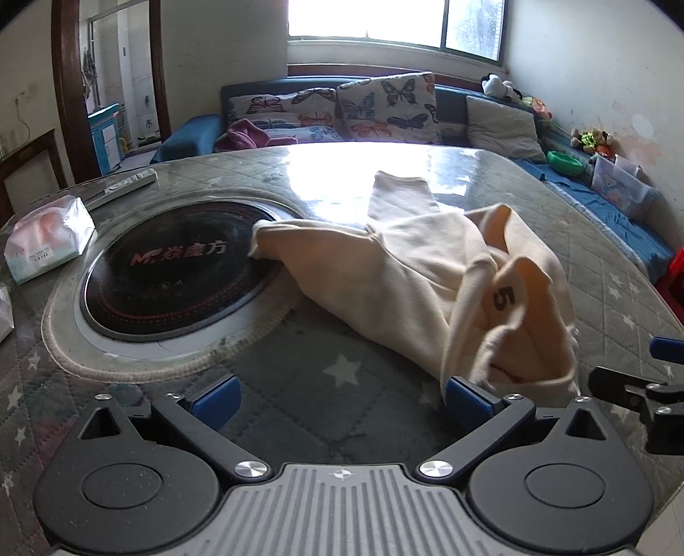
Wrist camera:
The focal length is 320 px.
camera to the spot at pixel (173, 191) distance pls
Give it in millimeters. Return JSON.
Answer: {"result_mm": 407}
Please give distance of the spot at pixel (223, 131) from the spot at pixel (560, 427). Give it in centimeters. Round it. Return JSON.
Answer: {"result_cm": 184}
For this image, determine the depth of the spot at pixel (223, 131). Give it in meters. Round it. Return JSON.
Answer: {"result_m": 1.47}
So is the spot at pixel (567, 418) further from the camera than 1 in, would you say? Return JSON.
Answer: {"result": true}
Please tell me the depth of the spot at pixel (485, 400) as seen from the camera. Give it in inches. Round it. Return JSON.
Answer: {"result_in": 4}
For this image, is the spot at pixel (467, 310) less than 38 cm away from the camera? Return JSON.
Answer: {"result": true}
